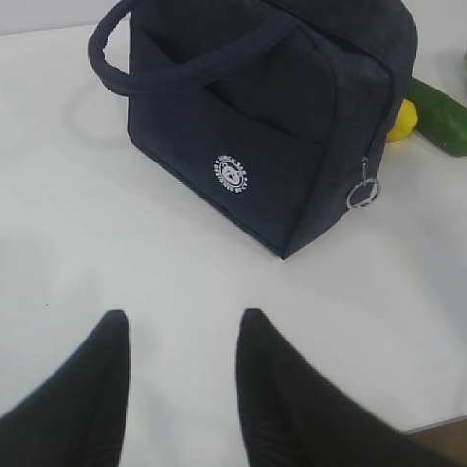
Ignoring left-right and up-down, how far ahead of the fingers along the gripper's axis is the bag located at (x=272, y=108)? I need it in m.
0.225 m
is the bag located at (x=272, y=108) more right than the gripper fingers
yes
